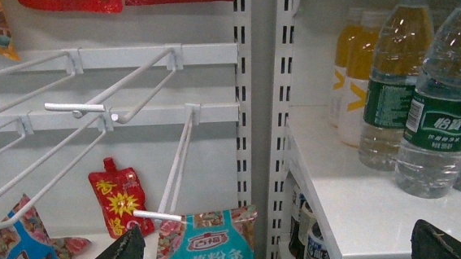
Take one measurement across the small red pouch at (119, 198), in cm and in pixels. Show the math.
True size ≈ 8.4 cm
Edges: (102, 205), (142, 190)
Size in pixels = √((142 − 102)² + (205 − 190)²) = 43 px
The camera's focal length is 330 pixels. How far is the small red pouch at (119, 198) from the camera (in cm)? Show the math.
Distance = focal length × true size ÷ size in pixels = 330 × 8.4 ÷ 43 = 64.5 cm
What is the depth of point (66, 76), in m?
0.516
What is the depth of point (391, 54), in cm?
36.5
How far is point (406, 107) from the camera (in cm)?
37.9
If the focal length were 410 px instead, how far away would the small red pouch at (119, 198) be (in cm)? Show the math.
Distance = focal length × true size ÷ size in pixels = 410 × 8.4 ÷ 43 = 80.1 cm
